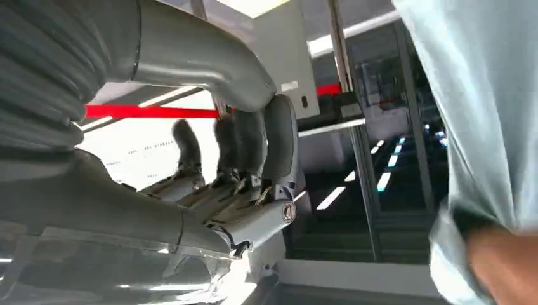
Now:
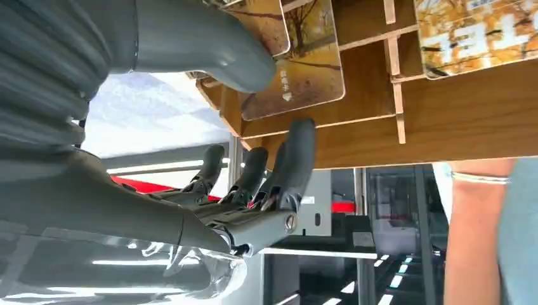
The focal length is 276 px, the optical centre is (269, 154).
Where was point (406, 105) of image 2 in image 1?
out of view
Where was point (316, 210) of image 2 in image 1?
[302, 94]
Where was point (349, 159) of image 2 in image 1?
out of view
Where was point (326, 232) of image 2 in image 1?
[315, 112]
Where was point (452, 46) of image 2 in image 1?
out of view
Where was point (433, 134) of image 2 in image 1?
out of view
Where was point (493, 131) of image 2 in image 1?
out of view
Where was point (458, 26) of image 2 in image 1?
out of view
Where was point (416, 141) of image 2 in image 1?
out of view
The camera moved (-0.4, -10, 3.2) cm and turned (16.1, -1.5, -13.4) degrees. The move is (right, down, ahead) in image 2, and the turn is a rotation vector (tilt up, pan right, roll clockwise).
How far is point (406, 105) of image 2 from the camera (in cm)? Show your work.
Match in image 1: out of view, so can't triangulate
Estimated depth ≈ 16.7 cm
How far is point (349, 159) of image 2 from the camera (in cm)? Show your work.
Match in image 1: out of view, so can't triangulate
Estimated depth ≈ 17.6 cm
